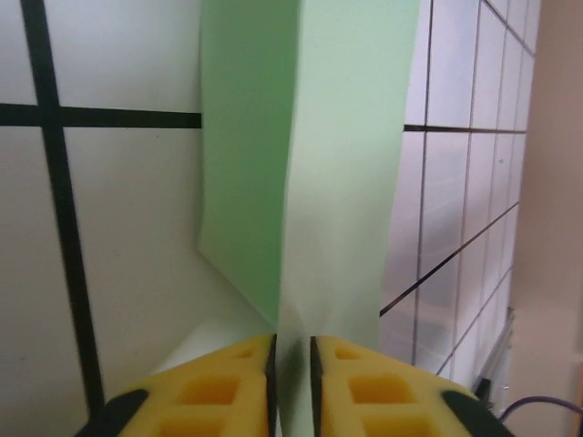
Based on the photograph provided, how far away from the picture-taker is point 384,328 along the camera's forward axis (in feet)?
0.680

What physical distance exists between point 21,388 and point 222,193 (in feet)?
0.196

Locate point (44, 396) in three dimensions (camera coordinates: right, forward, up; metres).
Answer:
(-0.052, 0.075, -0.037)

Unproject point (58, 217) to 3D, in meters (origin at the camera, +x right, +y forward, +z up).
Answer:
(-0.047, 0.073, 0.001)

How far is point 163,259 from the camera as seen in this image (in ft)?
0.306

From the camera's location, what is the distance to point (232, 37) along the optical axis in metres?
0.090

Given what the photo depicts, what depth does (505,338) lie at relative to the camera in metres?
0.568

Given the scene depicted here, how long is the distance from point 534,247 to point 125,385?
0.683 meters

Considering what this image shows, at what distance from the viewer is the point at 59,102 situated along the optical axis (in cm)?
7.1

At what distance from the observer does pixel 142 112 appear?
0.276 feet

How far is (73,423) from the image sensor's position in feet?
0.264

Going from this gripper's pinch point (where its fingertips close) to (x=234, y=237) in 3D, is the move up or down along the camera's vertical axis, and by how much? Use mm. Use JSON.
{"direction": "up", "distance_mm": 30}

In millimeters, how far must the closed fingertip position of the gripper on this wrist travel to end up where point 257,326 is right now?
33

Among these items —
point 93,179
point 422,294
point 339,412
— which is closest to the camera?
point 339,412

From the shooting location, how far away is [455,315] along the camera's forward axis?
0.328m

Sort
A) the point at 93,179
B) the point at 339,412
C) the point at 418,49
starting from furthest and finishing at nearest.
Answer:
the point at 418,49
the point at 93,179
the point at 339,412

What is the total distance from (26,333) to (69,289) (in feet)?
0.036

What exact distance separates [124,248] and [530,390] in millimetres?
793

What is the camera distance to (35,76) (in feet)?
0.221

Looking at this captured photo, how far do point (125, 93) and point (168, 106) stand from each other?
11 mm

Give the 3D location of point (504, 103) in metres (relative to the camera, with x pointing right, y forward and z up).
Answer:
(0.225, 0.375, 0.123)

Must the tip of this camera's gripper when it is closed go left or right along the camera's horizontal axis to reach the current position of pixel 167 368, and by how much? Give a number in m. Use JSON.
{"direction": "left", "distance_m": 0.035}

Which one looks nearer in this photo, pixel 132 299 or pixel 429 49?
pixel 132 299

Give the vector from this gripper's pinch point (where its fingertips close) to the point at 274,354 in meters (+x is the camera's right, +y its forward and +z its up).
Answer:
(-0.005, -0.012, 0.004)

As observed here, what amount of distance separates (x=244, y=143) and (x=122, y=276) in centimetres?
4.4

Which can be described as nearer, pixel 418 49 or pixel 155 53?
pixel 155 53

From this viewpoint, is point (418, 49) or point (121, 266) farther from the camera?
point (418, 49)
